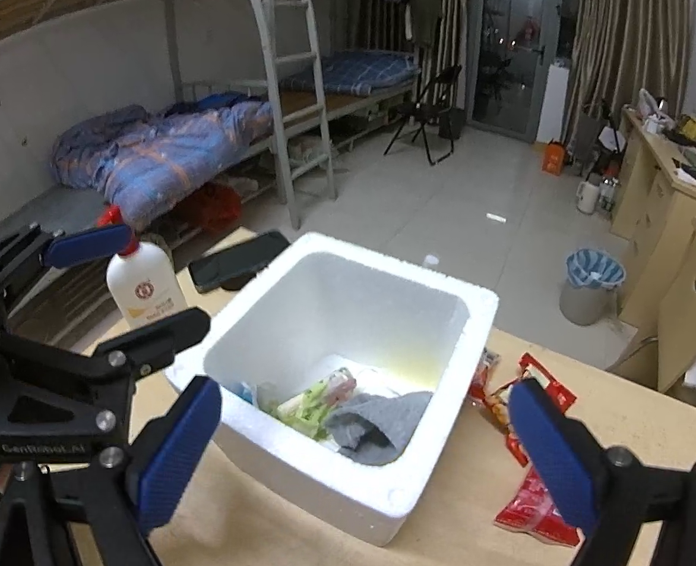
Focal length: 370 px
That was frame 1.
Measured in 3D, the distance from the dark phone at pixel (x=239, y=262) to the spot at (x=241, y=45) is 2.67m.
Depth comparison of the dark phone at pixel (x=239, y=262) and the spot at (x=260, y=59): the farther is the spot at (x=260, y=59).
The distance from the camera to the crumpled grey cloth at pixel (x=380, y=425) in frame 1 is 0.23m.
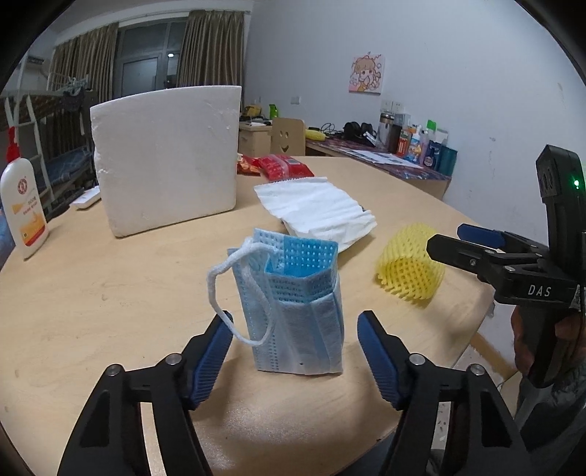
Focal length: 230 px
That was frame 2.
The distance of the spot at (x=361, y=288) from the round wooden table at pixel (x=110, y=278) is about 0.24m.
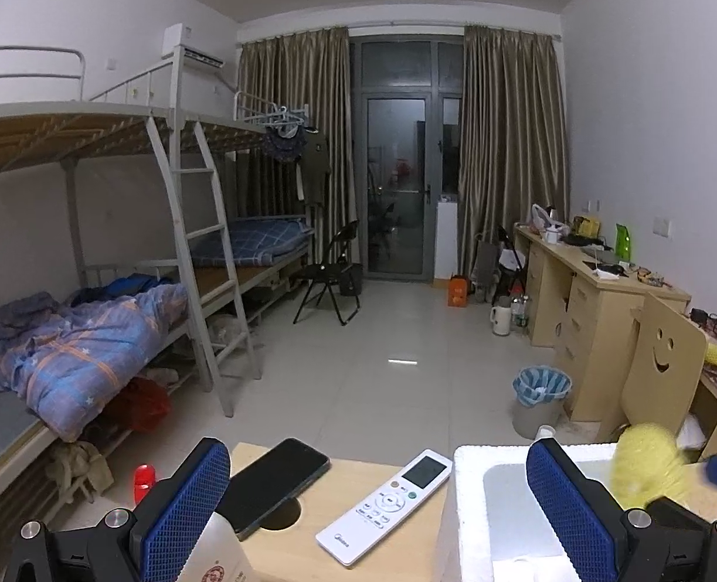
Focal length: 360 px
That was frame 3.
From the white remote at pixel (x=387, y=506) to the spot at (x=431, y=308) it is 2.77m.
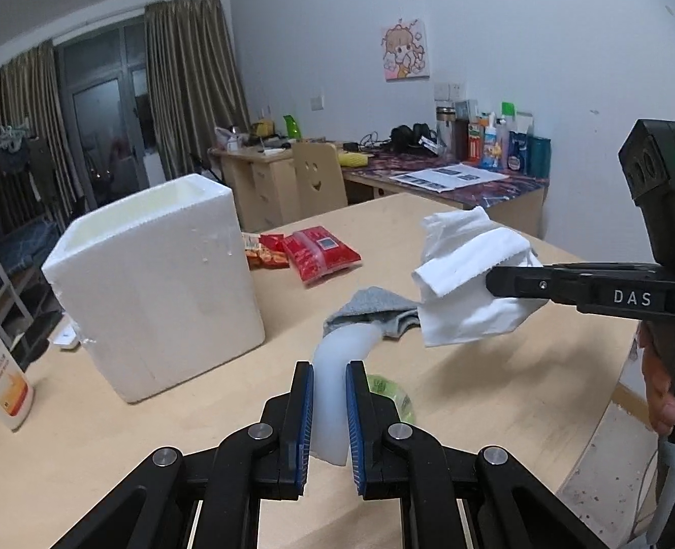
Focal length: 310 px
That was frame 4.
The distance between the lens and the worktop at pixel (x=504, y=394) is 0.23m.
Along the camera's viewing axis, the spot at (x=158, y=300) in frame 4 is 0.23m out.
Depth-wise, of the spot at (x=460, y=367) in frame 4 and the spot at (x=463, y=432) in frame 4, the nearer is the spot at (x=463, y=432) in frame 4.
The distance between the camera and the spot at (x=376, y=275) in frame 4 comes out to 0.41m.
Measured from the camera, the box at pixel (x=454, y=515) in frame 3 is 0.19m away.
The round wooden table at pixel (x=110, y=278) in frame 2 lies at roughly 0.16m from the camera.
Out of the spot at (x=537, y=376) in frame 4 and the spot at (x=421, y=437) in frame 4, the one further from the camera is the spot at (x=537, y=376) in frame 4.
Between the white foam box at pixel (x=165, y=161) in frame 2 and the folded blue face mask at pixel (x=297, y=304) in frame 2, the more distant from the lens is the white foam box.
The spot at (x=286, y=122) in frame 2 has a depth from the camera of 0.98m.
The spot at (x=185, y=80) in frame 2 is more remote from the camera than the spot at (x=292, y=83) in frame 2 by 0.51m.
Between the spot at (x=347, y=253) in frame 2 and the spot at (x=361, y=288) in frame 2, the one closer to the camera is the spot at (x=361, y=288) in frame 2.
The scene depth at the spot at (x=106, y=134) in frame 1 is 1.54m.
